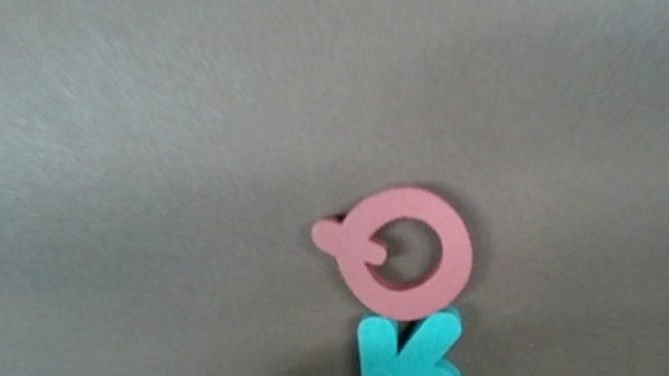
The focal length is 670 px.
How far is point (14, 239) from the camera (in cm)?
17.0
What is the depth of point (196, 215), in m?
0.17
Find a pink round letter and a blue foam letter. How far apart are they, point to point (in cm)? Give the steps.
Pink round letter: at (347, 237), depth ≈ 15.8 cm
Blue foam letter: at (415, 369), depth ≈ 16.3 cm
Gap across the image ≈ 3.6 cm
Depth gap = 16.3 - 15.8 = 0.5 cm
Total distance = √(gap across the image² + depth gap²) = √(3.6² + 0.5²) = 3.6 cm
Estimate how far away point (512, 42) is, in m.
0.15
